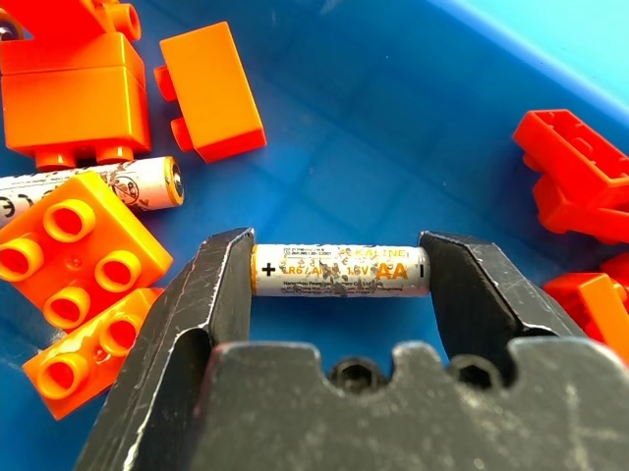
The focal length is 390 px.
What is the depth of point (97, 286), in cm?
9.3
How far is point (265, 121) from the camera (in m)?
0.118
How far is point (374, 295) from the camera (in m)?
0.108
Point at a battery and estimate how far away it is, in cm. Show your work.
Pixel: (342, 271)
Endpoints: (251, 269), (428, 272)
Span in pixels = sqrt((428 - 251)**2 + (272 - 269)**2) = 177 px
Physical span ~ 4.8 cm
Distance from the camera = focal length * physical span / span in pixels = 390 * 4.8 / 177 = 10.6 cm
